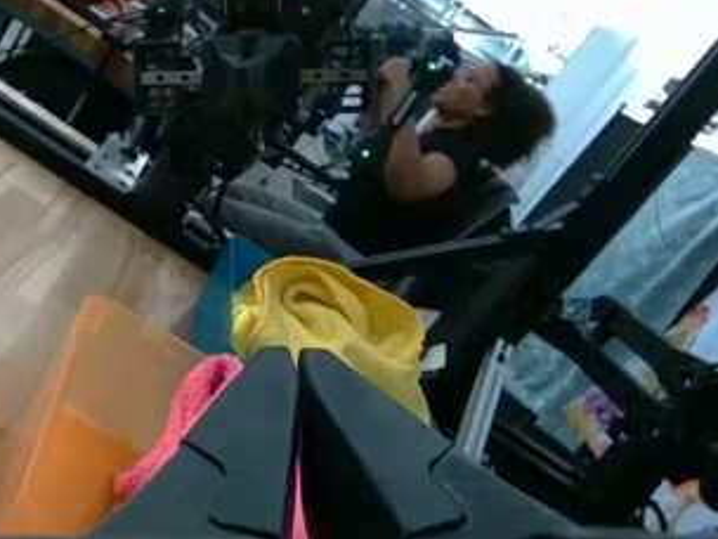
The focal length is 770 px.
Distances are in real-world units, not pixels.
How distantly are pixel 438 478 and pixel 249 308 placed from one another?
0.44 metres

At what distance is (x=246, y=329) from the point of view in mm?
497

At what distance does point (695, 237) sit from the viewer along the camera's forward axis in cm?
321.2

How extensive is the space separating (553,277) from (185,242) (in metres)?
0.37

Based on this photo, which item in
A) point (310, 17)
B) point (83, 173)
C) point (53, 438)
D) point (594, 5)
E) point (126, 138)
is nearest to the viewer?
point (53, 438)

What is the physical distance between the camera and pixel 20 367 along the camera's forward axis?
408 millimetres

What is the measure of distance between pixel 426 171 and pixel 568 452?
1.11 m

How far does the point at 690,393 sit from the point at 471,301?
0.23 metres

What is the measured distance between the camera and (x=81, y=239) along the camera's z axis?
0.61 m

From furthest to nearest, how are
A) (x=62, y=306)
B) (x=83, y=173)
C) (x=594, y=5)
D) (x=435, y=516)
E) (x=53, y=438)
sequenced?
1. (x=594, y=5)
2. (x=83, y=173)
3. (x=62, y=306)
4. (x=53, y=438)
5. (x=435, y=516)

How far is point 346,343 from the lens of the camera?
0.54 metres

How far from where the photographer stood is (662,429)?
878 millimetres

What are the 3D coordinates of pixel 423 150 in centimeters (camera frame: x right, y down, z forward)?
(15.2, -29.6, 194.2)

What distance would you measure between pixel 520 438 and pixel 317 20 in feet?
1.68

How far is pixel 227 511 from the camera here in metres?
0.06

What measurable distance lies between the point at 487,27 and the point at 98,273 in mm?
4766

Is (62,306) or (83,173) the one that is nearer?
(62,306)

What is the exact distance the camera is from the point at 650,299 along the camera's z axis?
3.21 metres

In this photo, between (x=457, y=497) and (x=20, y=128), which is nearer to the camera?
(x=457, y=497)

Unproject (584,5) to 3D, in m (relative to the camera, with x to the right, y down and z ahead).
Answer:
(1.307, -1.561, 4.755)

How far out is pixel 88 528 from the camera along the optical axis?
0.34m

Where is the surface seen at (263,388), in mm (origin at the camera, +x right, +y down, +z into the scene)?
(-11, 14, 88)
